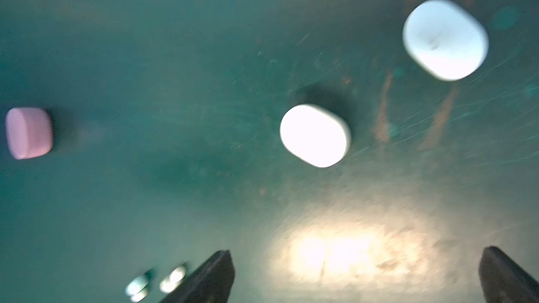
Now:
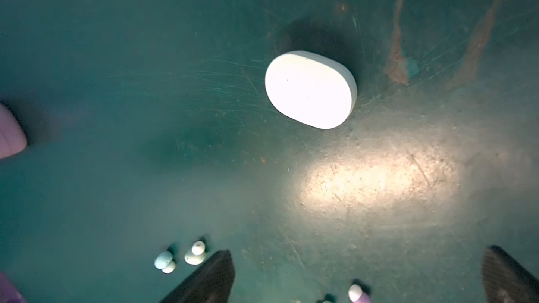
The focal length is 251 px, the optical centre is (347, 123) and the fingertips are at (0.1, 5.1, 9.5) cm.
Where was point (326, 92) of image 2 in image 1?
[327, 138]
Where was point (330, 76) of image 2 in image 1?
[333, 126]
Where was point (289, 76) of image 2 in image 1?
[301, 122]
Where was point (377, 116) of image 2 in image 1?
[363, 164]
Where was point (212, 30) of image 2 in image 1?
[247, 81]
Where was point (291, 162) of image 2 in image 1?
[286, 196]
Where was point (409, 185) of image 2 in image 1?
[383, 230]
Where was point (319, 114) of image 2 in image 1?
[318, 154]
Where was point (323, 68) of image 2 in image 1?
[328, 120]
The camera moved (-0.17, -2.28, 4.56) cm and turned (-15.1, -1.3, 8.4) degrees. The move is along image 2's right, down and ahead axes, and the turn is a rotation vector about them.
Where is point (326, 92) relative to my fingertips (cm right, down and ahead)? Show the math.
In image 1: (327, 138)
Lens distortion: small, but non-square pixels can throw off triangulation
Depth ≈ 15.5 cm
Right of the camera = (x − centre x) × depth / focal length = (326 − 347) × 15.5 / 251 = -1.3 cm
Down from the camera = (y − centre y) × depth / focal length = (92 − 123) × 15.5 / 251 = -1.9 cm
Offset = (right, down, depth) − fingertips = (-1.3, -1.9, 15.5) − (0.1, 5.1, 9.5) = (-1.4, -7.0, 6.0) cm
If I closed now, would that point be between the fingertips? no
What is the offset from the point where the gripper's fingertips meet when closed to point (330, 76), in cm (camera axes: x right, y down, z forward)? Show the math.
In image 1: (333, 126)
Lens distortion: small, but non-square pixels can throw off triangulation
Depth ≈ 15.1 cm
Right of the camera ≈ -1.0 cm
Down from the camera ≈ -2.6 cm
Offset = (right, down, depth) − fingertips = (-1.0, -2.6, 15.1) − (0.1, 5.1, 9.5) = (-1.1, -7.7, 5.6) cm
If I closed now, would that point be between the fingertips? no
